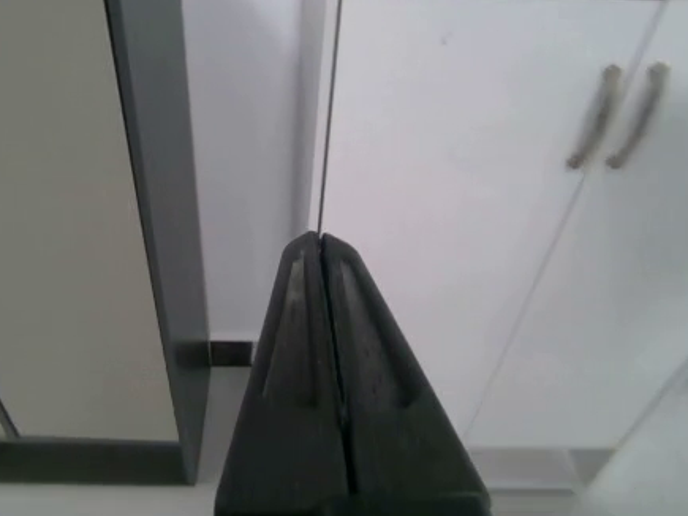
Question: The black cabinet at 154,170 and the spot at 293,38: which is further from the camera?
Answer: The spot at 293,38.

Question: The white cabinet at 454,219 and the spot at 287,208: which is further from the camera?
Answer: The spot at 287,208.

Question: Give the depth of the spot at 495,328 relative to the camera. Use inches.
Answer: ~27.7 in.

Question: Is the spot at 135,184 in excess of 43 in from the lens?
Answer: Nope.

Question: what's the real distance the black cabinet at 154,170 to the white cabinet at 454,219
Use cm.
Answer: ~32.7 cm.

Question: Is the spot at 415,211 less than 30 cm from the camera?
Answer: Nope.

